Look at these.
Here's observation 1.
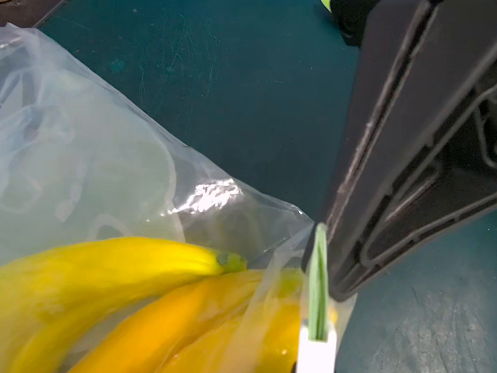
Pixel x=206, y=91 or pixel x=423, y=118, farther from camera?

pixel x=206, y=91

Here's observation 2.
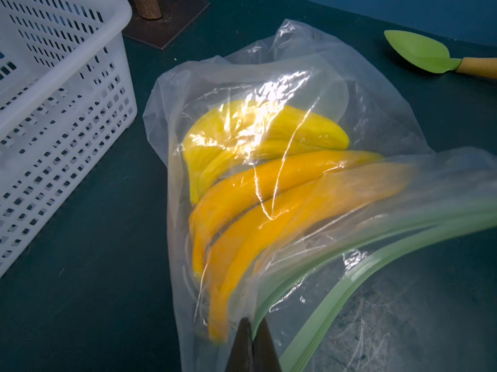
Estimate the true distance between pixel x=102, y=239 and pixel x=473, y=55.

roughly 563mm

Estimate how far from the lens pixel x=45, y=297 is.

roughly 188mm

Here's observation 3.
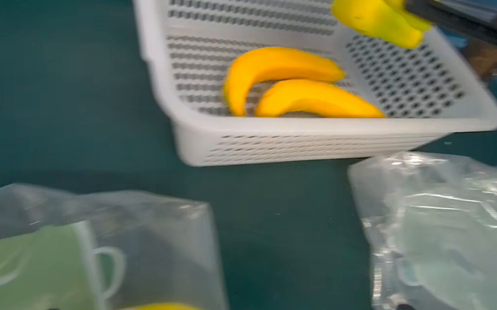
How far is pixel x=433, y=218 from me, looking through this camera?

roughly 314mm

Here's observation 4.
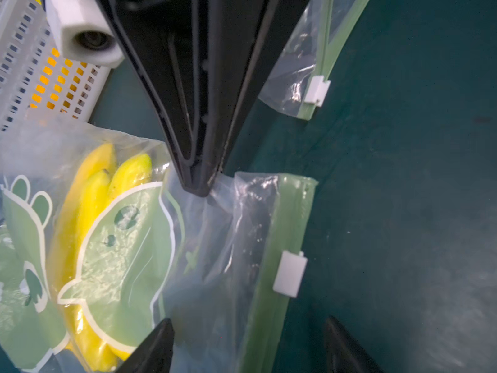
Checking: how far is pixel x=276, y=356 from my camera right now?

roughly 118mm

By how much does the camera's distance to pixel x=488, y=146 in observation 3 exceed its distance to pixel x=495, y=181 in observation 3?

roughly 135mm

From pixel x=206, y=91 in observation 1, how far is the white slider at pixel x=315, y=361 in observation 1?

roughly 281mm

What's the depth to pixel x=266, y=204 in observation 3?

roughly 304mm

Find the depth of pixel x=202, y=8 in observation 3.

roughly 377mm

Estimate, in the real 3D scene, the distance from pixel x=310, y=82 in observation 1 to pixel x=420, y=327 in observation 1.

roughly 230mm

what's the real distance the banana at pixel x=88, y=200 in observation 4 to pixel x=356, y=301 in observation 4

roughly 196mm

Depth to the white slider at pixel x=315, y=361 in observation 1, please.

roughly 78mm

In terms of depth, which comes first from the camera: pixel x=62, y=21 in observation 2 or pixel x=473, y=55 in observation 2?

pixel x=62, y=21 in observation 2

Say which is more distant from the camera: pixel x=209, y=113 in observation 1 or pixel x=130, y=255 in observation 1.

pixel x=209, y=113 in observation 1

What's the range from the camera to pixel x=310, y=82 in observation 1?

roughly 322mm

